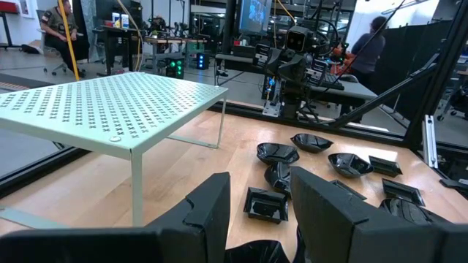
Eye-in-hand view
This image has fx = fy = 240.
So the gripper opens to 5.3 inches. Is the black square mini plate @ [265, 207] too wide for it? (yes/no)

No

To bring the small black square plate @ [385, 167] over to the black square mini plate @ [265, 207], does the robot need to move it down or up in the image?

Down

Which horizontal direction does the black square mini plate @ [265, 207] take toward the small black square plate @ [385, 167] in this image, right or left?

Right

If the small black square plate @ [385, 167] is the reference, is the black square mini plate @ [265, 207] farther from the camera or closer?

Closer

